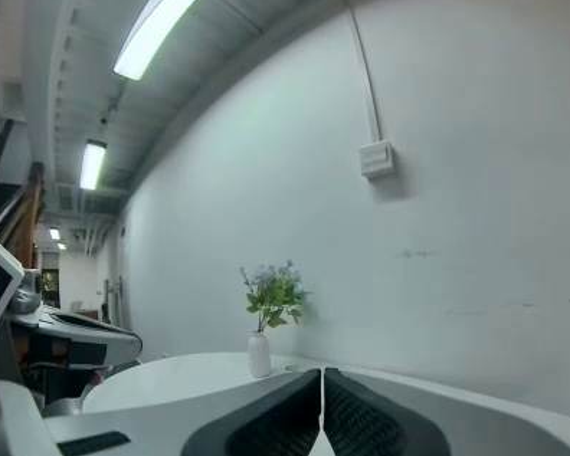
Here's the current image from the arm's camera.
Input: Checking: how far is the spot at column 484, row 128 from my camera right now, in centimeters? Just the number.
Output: 37.8
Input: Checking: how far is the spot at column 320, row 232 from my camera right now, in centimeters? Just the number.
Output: 65.5
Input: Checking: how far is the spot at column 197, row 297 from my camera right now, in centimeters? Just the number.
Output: 115.0
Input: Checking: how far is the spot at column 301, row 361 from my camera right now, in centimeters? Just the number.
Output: 58.5
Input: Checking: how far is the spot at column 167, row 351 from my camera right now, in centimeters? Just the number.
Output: 148.3
